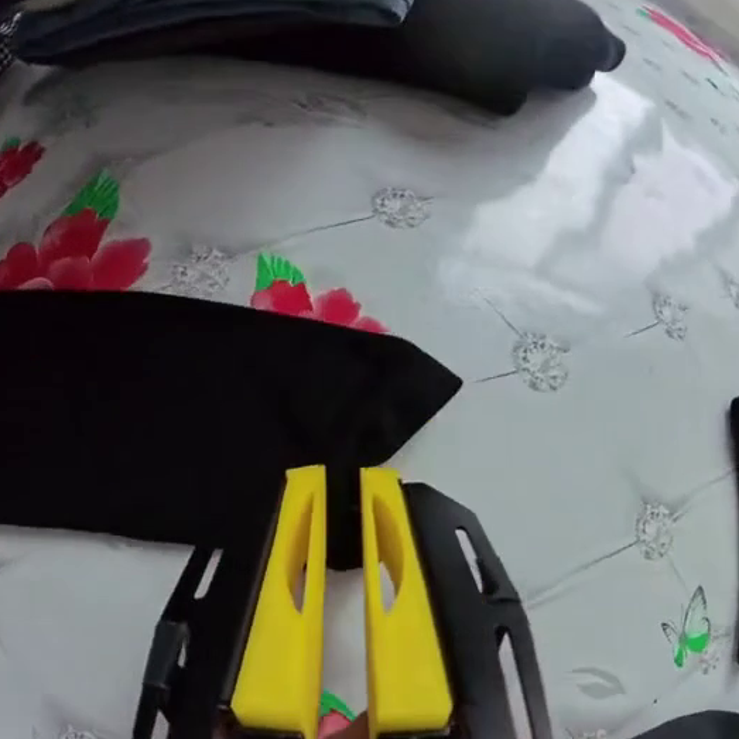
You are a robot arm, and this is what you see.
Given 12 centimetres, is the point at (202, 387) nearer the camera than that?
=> No
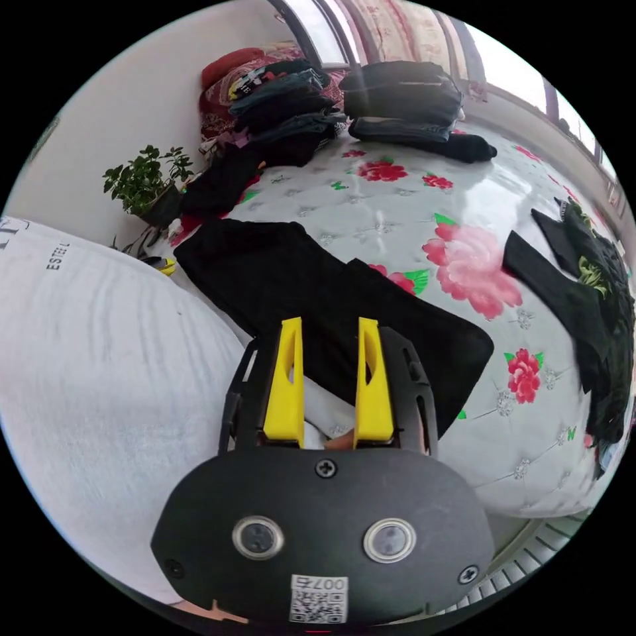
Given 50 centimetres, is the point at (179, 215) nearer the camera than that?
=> No
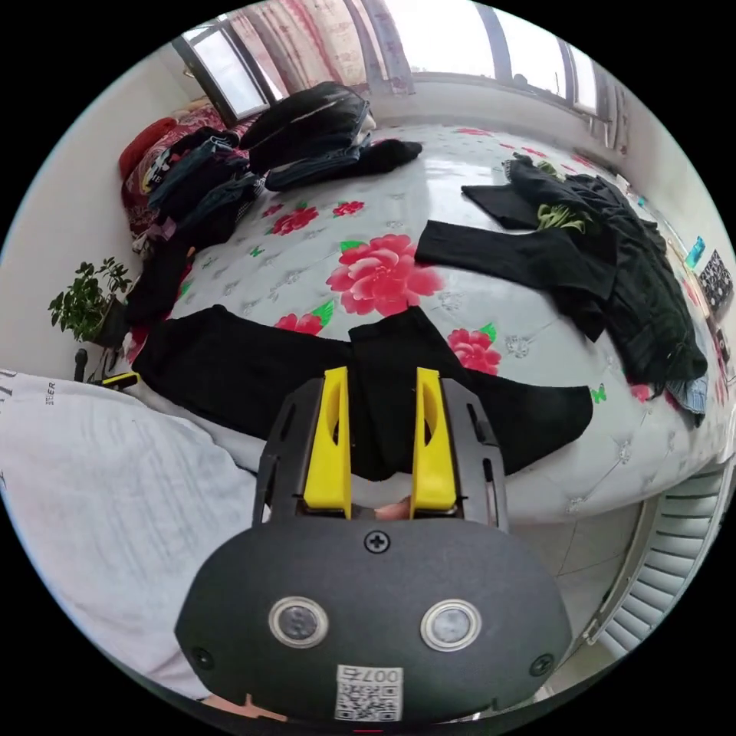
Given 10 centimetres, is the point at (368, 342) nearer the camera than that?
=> No
